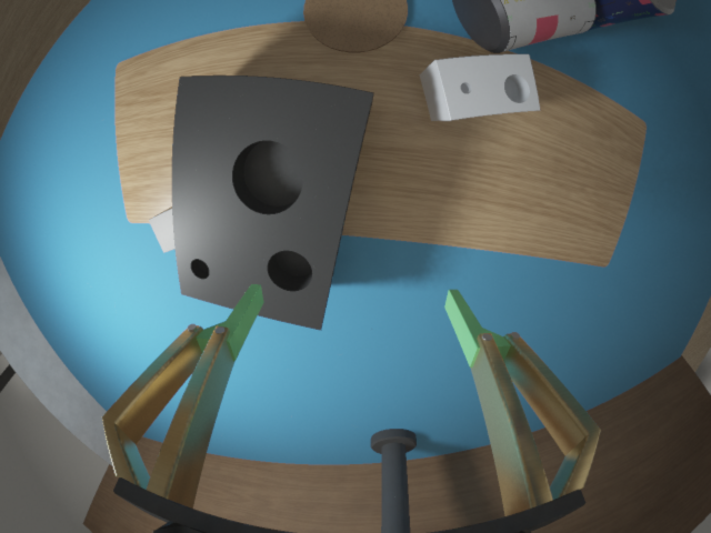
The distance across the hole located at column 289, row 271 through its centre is 37 millimeters.
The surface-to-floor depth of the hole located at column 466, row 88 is 6 millimeters.
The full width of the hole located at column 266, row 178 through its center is 53 millimeters.
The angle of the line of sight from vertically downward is 29 degrees.
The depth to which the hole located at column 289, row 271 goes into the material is 24 millimeters.
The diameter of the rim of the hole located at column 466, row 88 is 8 millimeters.
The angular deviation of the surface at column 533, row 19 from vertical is 54 degrees.
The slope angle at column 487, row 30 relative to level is 90 degrees.
